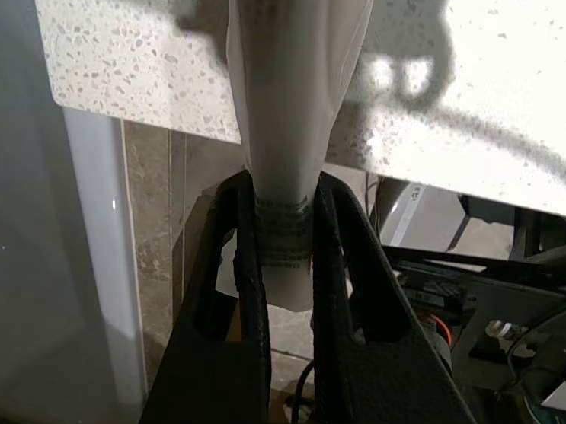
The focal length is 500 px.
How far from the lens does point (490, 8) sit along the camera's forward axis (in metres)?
0.216

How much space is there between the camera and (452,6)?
0.218 m

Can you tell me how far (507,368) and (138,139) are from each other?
1.553ft

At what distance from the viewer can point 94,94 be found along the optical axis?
0.906ft

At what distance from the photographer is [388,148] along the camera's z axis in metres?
0.269

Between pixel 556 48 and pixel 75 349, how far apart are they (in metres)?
0.906

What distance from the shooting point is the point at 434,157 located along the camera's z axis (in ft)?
0.878

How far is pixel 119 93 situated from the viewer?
10.73 inches

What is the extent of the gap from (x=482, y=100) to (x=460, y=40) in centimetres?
3.2

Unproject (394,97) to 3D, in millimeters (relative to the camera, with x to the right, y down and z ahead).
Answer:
(54, -56, 249)

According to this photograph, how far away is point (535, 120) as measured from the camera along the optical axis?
0.804 feet

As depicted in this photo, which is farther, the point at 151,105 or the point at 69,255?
the point at 69,255

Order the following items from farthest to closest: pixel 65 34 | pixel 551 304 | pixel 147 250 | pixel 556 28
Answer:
pixel 147 250, pixel 551 304, pixel 65 34, pixel 556 28

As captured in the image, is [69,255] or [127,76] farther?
[69,255]

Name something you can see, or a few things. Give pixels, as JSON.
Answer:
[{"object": "whitish packet", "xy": [290, 84]}]

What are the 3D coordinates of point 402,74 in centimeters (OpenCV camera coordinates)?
(5.6, -6.5, 24.1)

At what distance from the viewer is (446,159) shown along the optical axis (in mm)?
267

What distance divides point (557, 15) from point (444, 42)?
0.044 metres
